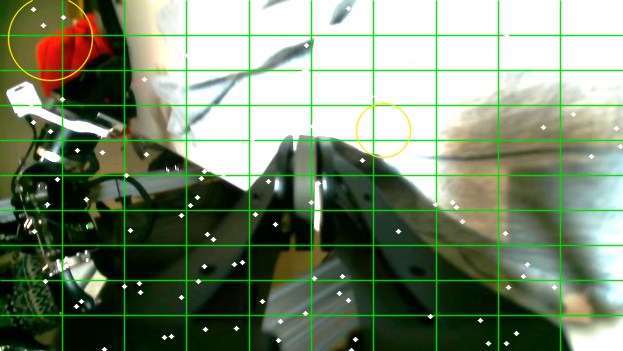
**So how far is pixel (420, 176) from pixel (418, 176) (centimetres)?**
Roughly 0.1 centimeters

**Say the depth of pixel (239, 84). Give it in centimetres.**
Roughly 24.9 centimeters

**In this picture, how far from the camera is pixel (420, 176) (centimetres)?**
Roughly 12.8 centimeters

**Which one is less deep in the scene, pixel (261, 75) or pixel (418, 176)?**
Pixel (418, 176)

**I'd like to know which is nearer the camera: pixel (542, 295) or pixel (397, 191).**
Pixel (542, 295)

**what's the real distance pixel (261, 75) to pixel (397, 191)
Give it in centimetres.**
Roughly 14.7 centimeters

